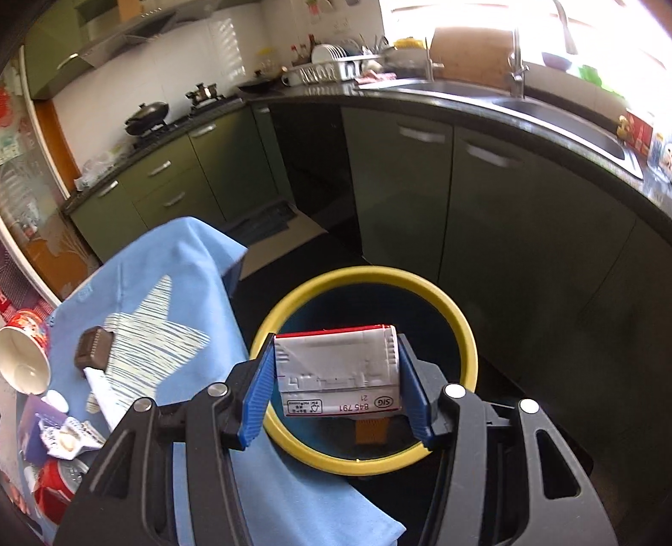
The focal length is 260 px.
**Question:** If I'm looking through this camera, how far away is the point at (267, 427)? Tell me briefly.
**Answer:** Measured from the camera, the point at (267, 427) is 204 mm away.

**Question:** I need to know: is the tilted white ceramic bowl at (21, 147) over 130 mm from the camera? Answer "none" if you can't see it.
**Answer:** none

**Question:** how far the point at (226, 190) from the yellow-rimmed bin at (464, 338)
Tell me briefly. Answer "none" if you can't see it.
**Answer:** The estimated distance from the yellow-rimmed bin at (464, 338) to the point at (226, 190) is 1573 mm.

